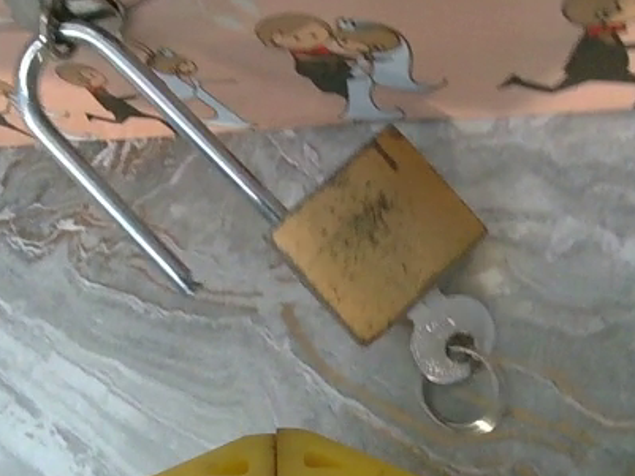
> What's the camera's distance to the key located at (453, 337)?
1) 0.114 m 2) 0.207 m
1
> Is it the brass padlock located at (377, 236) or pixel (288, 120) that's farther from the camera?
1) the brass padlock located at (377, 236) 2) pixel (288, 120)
2
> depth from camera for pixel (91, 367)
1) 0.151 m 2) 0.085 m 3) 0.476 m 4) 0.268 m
1
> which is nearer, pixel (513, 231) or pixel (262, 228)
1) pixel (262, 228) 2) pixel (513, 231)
2
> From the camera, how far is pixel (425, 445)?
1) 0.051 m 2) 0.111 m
2
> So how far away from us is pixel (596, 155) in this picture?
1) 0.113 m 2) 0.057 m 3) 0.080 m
1
